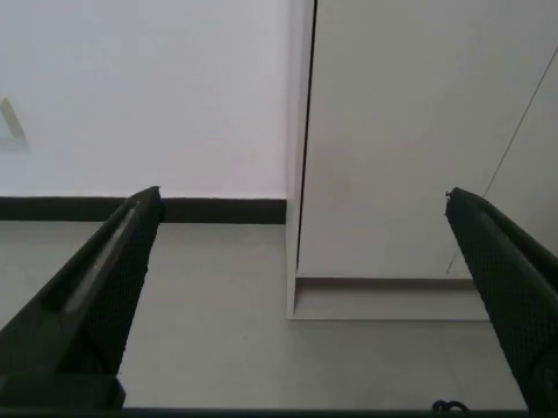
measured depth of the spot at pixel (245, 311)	71.6 centimetres
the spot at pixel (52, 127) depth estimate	72.9 centimetres
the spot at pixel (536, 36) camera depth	38.6 centimetres
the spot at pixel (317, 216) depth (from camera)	53.4 centimetres
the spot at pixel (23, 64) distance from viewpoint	65.6 centimetres
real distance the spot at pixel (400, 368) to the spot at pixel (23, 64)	85.7 centimetres
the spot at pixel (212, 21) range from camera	62.2 centimetres
